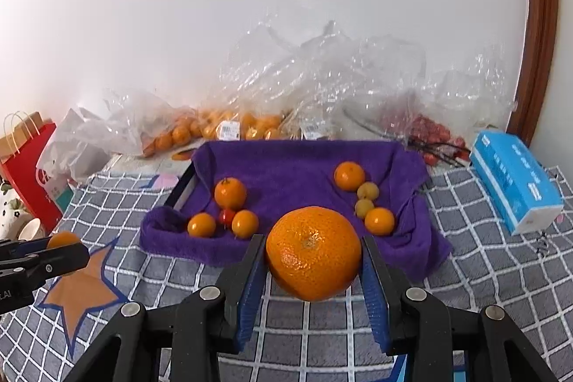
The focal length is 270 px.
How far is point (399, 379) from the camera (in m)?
0.17
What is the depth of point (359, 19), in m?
0.44
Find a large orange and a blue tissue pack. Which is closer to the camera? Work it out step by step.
Large orange: at (313, 248), depth ≈ 9.9 cm
Blue tissue pack: at (528, 203), depth ≈ 24.8 cm
Compare the depths: 9.9 < 24.8
Closer: large orange
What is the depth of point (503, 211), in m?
0.30
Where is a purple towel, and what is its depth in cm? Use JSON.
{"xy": [284, 177], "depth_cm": 40.5}
